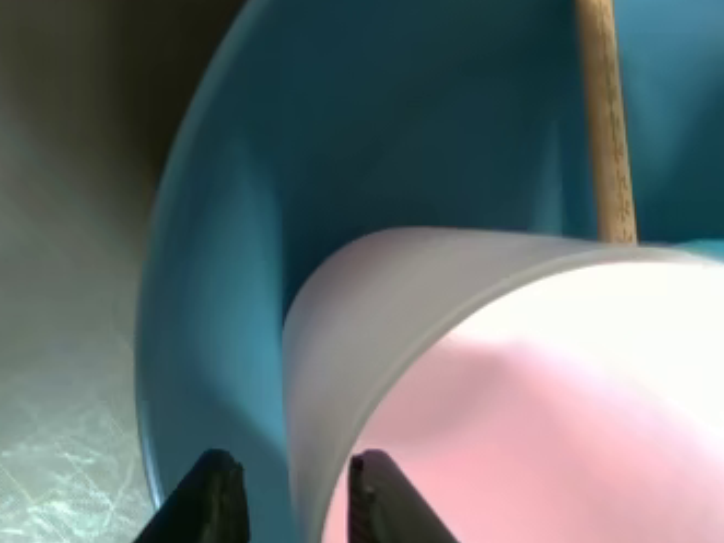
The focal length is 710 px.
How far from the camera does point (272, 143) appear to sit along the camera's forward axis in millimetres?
135

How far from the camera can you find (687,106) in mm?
182

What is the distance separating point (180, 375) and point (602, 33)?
11.6 cm

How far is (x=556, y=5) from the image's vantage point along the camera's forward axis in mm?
164

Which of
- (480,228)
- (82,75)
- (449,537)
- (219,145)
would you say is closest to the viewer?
(449,537)

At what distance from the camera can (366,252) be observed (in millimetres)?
150

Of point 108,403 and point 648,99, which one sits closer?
point 108,403

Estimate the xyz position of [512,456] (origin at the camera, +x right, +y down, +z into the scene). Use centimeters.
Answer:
(3.1, 3.8, 15.3)

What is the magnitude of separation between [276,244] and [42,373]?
0.193 feet

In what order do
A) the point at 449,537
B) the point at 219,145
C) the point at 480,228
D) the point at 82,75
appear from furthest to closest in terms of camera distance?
the point at 480,228, the point at 82,75, the point at 219,145, the point at 449,537

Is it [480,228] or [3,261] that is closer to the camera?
[3,261]

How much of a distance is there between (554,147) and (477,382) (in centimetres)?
5.9

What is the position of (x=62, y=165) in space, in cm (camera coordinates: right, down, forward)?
(-6.3, -2.2, 14.3)

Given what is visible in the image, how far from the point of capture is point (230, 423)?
13.7cm

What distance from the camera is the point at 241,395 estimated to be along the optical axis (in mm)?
141

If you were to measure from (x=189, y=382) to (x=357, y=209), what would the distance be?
5.7 cm

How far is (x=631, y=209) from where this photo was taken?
0.529ft

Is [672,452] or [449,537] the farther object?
[672,452]

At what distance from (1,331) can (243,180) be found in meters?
0.065

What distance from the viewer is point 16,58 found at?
0.136 meters

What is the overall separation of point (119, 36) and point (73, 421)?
3.34 inches

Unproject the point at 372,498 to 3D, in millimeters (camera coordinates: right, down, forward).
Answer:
(1, 25, 81)

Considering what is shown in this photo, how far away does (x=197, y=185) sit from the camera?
0.373ft
